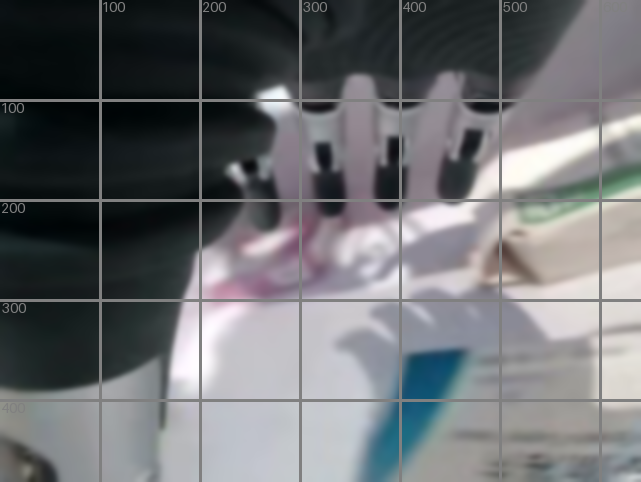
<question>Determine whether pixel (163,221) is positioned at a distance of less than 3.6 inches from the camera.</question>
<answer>yes</answer>
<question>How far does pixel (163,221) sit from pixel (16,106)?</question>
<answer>They're about 0.7 inches apart.</answer>
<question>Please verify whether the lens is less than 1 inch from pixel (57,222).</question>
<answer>no</answer>
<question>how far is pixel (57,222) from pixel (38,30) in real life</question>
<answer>My estimate is 0.8 inches.</answer>
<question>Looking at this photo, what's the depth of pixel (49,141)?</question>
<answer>1.8 inches, roughly.</answer>
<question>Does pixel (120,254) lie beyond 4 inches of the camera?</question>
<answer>no</answer>
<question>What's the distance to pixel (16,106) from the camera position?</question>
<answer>I'd estimate 1.8 inches.</answer>
